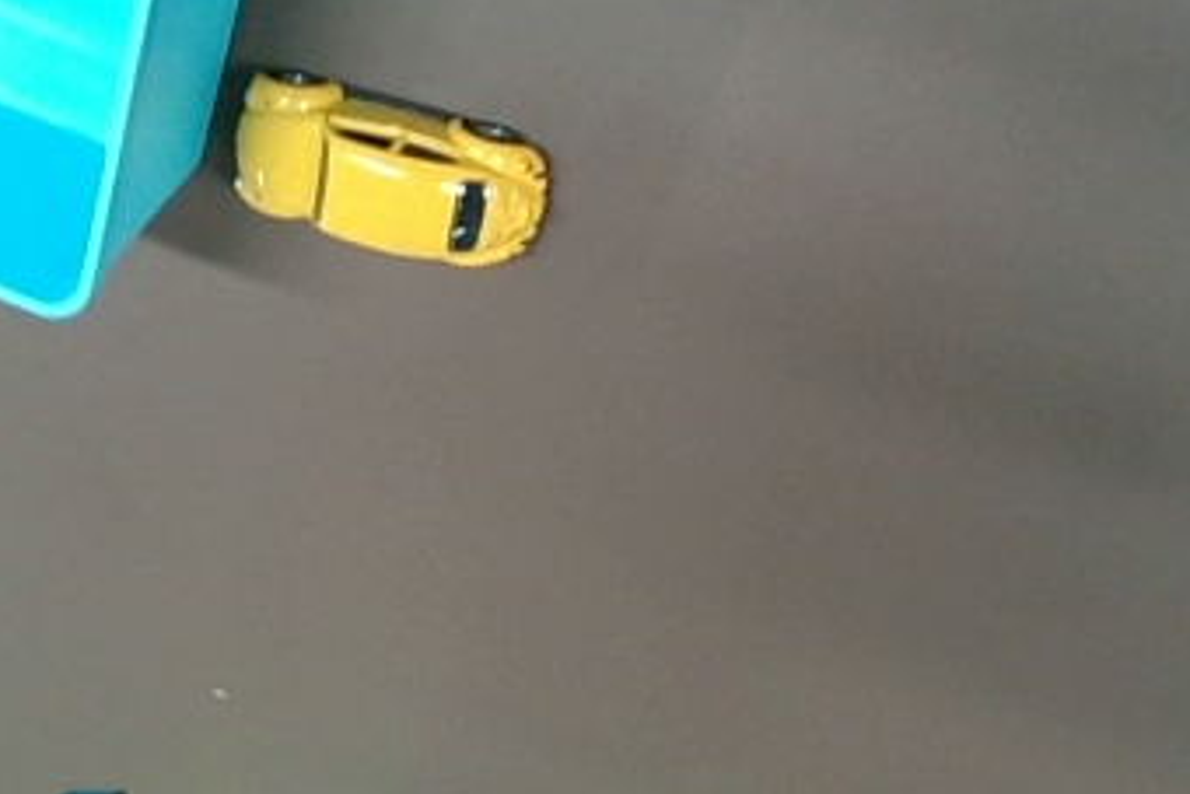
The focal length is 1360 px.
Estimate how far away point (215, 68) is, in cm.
45.4
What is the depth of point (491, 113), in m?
0.459
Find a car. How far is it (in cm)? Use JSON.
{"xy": [400, 180], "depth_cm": 43.7}
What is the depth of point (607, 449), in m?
0.510
